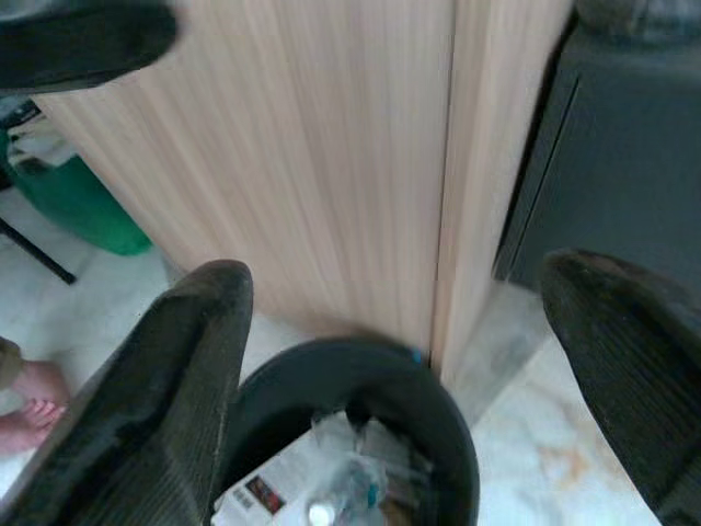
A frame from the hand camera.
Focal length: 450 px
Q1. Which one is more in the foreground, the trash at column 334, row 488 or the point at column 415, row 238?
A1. point at column 415, row 238

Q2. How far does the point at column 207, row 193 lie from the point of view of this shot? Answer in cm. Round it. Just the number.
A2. 52

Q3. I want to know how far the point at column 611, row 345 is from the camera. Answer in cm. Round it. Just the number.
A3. 7

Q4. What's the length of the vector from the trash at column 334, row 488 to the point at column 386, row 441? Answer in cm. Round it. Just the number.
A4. 11

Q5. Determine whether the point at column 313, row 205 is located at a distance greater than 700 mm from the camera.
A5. No.

